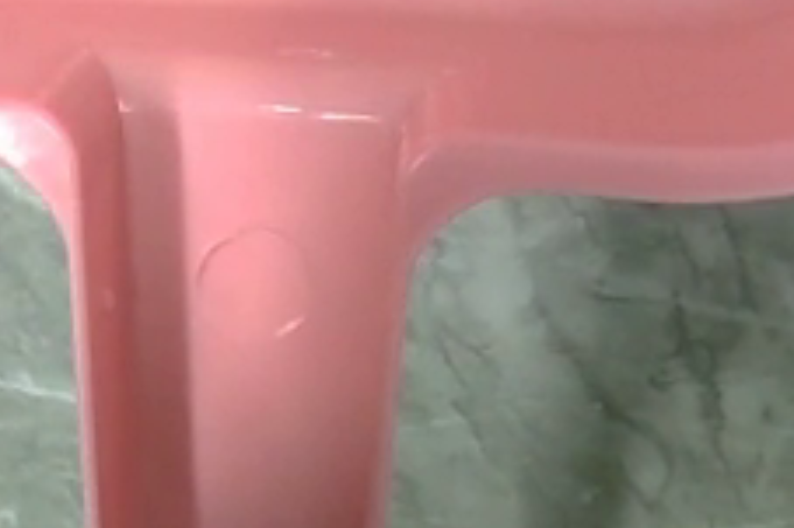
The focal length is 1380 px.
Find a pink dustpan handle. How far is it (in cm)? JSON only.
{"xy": [232, 204], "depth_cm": 10.6}
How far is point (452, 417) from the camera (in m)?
0.256
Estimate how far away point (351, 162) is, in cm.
10.4
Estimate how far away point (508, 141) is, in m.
0.101
